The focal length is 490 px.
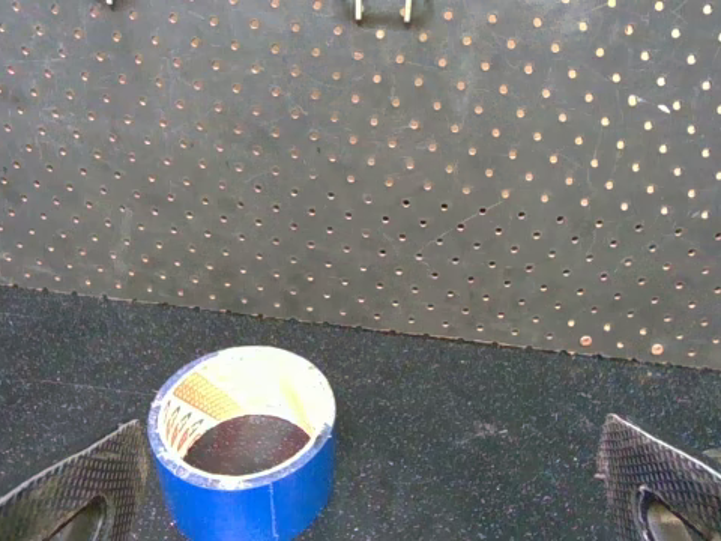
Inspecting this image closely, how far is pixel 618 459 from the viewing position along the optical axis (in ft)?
0.294

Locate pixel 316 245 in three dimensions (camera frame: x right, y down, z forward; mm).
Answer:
(-32, -18, 357)

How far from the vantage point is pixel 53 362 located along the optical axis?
335mm

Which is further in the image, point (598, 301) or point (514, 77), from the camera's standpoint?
point (598, 301)

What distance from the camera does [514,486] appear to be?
265 mm

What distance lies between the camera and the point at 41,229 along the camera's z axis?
384 mm

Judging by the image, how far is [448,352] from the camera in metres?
0.360

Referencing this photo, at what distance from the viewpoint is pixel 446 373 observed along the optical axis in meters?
0.341

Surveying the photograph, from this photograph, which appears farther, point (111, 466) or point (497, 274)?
point (497, 274)

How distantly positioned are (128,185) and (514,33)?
0.912ft

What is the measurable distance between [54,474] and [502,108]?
0.293 meters

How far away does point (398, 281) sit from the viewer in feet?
1.179

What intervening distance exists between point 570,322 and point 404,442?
156mm

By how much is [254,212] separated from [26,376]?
18.2cm

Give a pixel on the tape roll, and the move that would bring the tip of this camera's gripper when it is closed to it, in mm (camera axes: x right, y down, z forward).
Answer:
(244,441), offset (-70, 67, 185)

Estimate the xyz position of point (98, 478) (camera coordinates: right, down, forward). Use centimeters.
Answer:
(-4.3, 3.4, 8.0)

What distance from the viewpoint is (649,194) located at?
1.011 feet

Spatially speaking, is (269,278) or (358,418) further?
(269,278)
